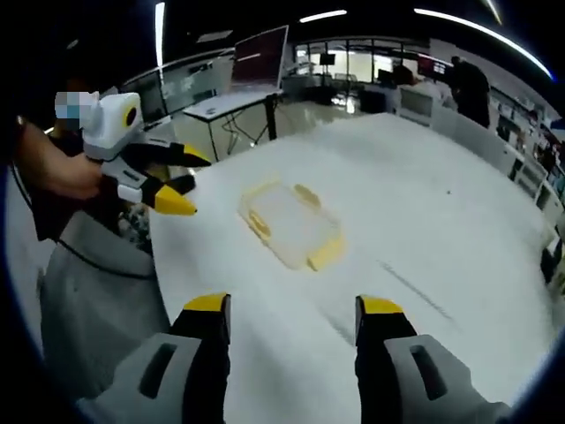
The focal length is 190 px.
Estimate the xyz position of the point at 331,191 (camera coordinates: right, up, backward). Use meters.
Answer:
(0.079, 0.046, -0.350)

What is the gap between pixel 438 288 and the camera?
0.610 feet

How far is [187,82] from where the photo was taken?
10.729 ft

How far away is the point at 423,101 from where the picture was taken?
1.299 metres

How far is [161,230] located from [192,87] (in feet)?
16.302

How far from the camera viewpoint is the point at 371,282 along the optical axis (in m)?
0.214

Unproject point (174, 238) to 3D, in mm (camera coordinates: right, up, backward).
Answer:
(-212, -42, -294)

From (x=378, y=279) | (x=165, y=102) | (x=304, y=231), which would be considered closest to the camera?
(x=378, y=279)

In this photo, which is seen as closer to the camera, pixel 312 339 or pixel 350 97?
pixel 312 339

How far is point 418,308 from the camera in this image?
174 millimetres

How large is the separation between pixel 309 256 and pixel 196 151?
21.9 centimetres

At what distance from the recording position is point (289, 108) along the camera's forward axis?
3868 mm

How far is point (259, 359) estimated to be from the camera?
157mm

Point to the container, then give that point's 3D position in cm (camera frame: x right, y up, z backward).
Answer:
(289, 223), at (-0.1, -1.4, -29.7)

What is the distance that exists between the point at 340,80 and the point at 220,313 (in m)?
5.479

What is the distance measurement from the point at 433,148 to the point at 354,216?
0.537 metres

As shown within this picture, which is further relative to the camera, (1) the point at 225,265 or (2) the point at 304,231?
(2) the point at 304,231

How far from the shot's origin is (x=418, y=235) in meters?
0.256
